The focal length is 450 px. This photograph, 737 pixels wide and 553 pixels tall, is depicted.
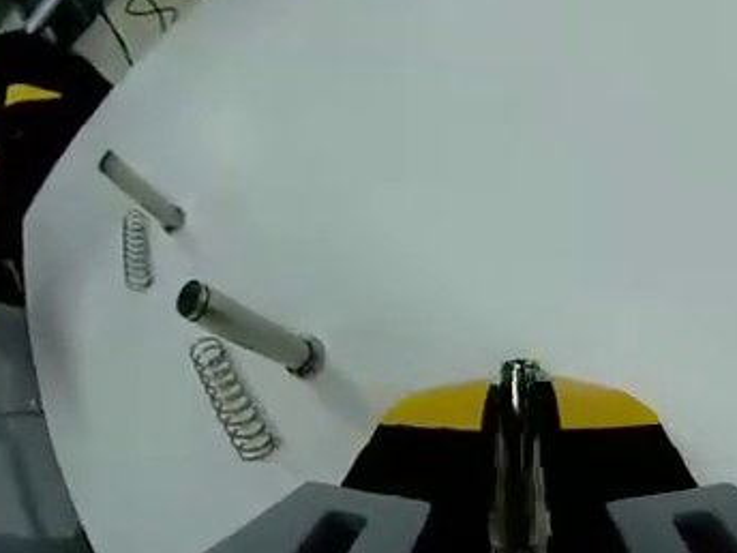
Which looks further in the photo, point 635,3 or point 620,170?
point 635,3

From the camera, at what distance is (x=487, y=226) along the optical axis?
0.153 m

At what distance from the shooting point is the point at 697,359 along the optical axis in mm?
102

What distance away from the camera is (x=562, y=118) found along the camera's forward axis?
156mm

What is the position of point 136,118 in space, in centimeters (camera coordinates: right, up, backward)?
(-22.2, 12.5, -36.1)

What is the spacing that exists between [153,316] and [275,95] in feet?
0.475

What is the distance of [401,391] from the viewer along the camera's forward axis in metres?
0.143

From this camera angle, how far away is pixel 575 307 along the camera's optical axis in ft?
0.416

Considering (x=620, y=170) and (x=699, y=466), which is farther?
(x=620, y=170)

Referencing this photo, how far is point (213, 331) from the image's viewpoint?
0.129m

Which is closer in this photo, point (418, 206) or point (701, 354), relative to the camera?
point (701, 354)

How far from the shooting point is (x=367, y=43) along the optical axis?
9.45 inches

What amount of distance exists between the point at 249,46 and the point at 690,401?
0.353 meters

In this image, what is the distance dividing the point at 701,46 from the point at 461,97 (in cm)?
11.3

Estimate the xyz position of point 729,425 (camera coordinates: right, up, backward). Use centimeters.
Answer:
(9.2, -4.7, -9.0)

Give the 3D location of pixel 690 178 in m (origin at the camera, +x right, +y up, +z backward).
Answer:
(0.107, 0.030, -0.121)

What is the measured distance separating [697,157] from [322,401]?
157 millimetres

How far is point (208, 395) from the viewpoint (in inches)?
7.16

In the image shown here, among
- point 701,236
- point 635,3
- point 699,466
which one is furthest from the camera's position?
point 635,3

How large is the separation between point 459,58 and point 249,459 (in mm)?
200

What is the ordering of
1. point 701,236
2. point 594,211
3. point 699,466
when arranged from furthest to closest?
point 594,211, point 701,236, point 699,466

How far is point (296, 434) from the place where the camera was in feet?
0.509

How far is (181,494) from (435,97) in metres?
0.211
